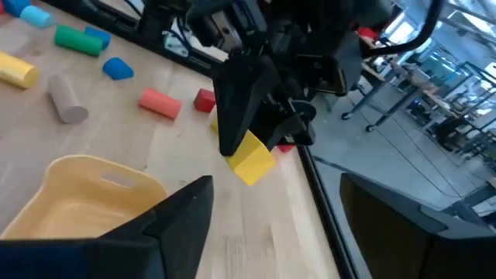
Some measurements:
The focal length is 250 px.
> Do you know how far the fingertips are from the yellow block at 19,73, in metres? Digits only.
0.344
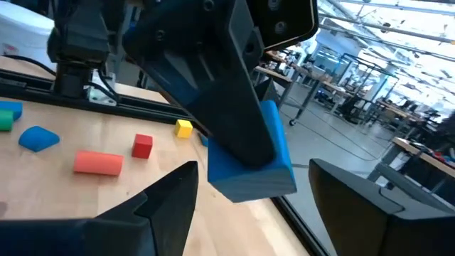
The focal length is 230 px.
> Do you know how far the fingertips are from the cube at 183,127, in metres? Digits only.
0.411
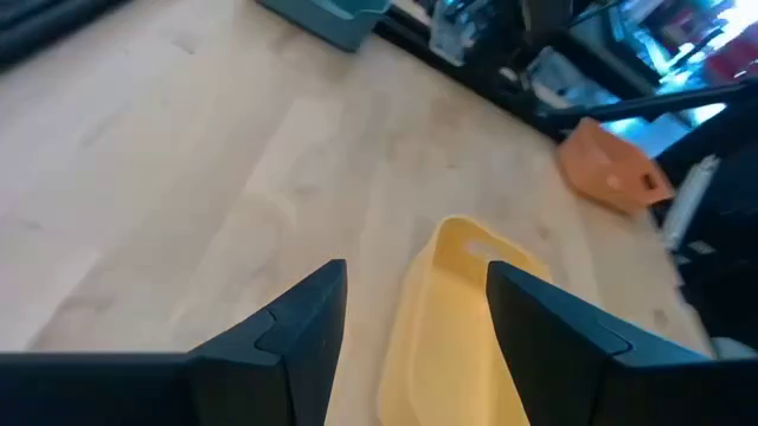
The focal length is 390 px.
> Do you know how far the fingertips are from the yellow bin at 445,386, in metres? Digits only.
0.182
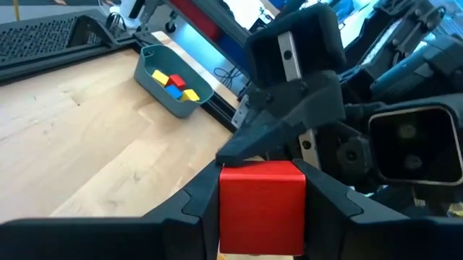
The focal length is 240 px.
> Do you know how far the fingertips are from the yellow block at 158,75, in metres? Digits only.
0.413
